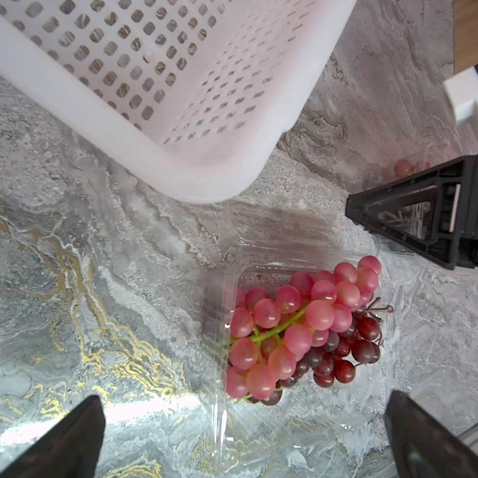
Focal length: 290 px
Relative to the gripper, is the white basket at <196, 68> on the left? yes
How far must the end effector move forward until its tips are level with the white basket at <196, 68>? About 19.0 cm, forward only.
